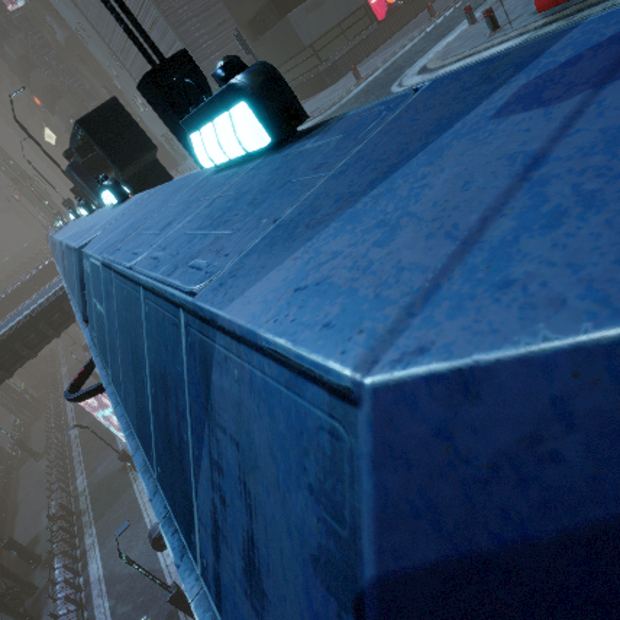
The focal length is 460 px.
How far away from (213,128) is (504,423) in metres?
2.74

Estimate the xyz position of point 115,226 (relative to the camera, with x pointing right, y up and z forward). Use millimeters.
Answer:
(-2003, 878, 4765)

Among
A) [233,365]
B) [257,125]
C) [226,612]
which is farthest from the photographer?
[257,125]

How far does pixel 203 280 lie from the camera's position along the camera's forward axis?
1396mm

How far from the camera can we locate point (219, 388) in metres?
1.18

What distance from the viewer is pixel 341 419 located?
0.68 m

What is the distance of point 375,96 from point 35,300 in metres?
19.8

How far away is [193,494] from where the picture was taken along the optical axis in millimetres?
1555

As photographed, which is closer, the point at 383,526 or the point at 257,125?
the point at 383,526

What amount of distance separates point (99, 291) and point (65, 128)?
53.1m

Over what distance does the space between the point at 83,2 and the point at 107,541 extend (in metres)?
30.0

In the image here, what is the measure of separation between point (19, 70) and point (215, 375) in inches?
2167

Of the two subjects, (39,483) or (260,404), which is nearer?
(260,404)

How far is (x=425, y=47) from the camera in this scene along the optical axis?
14206 mm

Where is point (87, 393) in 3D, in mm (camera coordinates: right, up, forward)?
(-4985, -1805, 10835)

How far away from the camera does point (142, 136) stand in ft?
36.0

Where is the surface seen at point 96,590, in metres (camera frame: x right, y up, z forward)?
(-10.39, -13.49, 24.59)

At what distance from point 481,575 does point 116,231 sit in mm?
4348

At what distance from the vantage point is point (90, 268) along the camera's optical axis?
4189 millimetres

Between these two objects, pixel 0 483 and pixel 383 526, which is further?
pixel 0 483

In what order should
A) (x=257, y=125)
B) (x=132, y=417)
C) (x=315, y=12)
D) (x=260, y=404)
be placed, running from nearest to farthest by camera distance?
(x=260, y=404)
(x=257, y=125)
(x=132, y=417)
(x=315, y=12)

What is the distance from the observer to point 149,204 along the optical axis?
438cm

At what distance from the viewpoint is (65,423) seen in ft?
148
